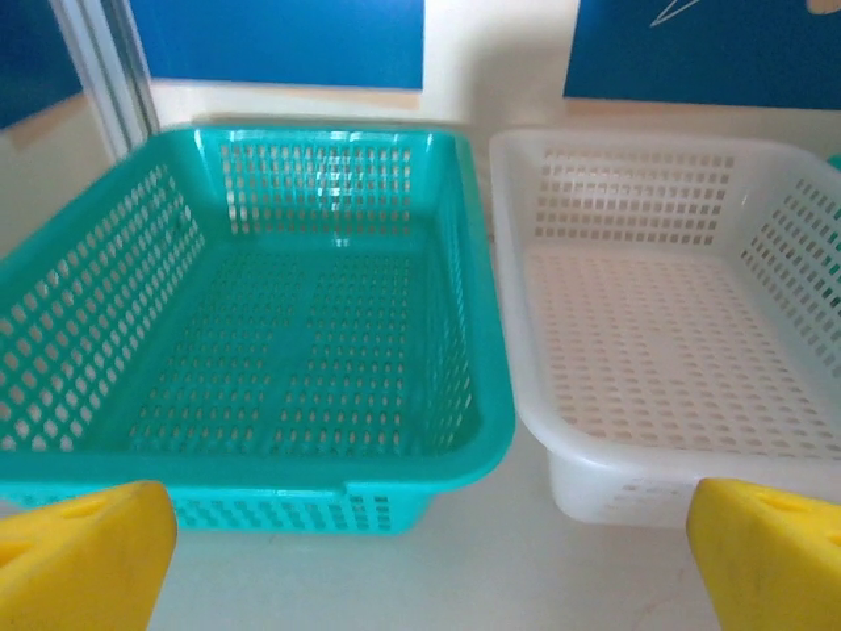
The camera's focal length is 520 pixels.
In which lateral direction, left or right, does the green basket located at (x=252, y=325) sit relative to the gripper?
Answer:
left
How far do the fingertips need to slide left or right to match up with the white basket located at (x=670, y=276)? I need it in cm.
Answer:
right: 21.4
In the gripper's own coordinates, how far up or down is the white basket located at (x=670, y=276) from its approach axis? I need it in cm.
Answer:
down: 9.3
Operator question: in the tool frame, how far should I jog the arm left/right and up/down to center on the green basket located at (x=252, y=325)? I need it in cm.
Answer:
left: 13.0, then down: 10.3
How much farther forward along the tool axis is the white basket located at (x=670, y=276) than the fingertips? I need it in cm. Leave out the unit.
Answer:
35.2
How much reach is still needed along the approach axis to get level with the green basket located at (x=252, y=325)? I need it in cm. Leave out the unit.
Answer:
27.6
